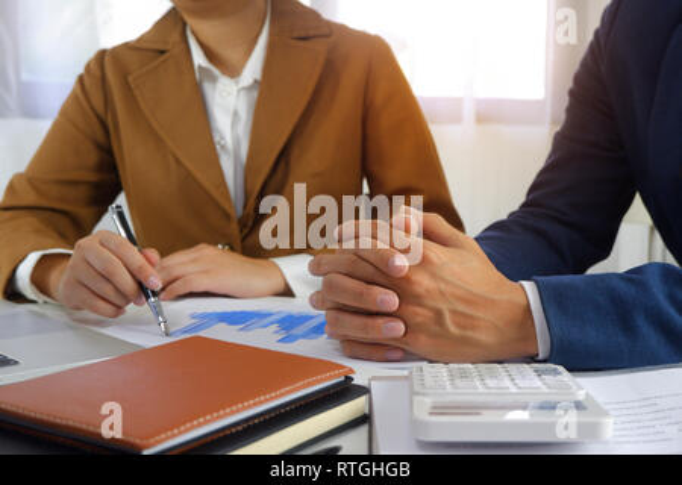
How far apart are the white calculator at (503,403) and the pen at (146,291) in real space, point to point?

0.408 meters

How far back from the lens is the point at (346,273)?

0.871 meters

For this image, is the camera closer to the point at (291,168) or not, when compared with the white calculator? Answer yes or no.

no

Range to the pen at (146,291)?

0.948 meters

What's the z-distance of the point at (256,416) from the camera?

0.660 meters

